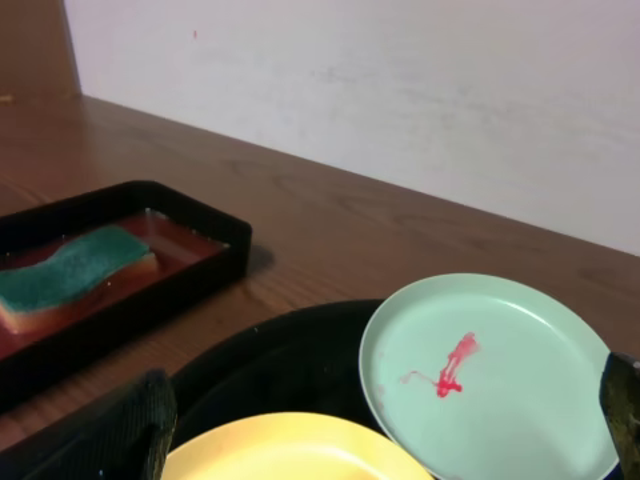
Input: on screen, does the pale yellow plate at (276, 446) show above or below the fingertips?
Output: In the 2D image, the pale yellow plate at (276, 446) is below the fingertips.
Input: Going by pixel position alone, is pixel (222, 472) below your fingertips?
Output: Yes.
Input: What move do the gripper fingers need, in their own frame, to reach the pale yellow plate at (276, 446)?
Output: For the tool tip to get to the pale yellow plate, move it 5.9 centimetres to the left, 14.6 centimetres down and 10.8 centimetres forward.
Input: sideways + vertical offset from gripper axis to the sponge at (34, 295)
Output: In gripper coordinates, pointing the fingers straight at the sponge at (34, 295) calls for a shift of 25.8 centimetres to the left and 10.2 centimetres down.
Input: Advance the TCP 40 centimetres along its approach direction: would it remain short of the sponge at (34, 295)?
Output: No.
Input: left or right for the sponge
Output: To bring the tool in line with the sponge, nudge it left.
